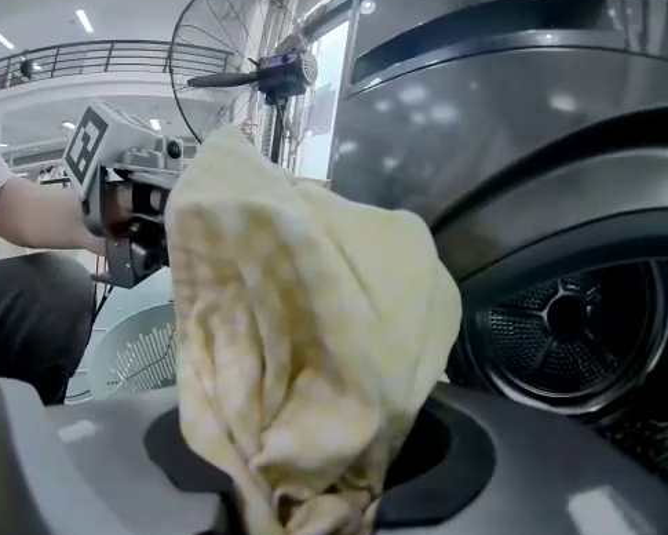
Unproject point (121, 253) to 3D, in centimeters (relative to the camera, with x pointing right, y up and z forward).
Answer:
(-17.8, 1.3, 12.6)

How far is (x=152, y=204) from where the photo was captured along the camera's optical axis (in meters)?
0.119

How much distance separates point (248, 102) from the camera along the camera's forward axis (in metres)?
2.706

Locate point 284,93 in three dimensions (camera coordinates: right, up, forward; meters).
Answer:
(-0.157, 0.601, 0.584)

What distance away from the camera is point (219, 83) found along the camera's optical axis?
459 millimetres

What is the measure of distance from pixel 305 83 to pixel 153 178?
27.76 inches

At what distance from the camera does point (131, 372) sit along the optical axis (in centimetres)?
36.9

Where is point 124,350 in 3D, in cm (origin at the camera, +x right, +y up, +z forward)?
(-51.0, -20.8, 34.9)

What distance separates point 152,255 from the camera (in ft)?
0.480

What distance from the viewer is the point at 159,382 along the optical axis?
458 mm

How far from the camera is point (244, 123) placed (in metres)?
2.812

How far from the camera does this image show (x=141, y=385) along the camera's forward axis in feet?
1.310

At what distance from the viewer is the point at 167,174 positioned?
0.134m

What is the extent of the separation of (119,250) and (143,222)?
3.3 cm
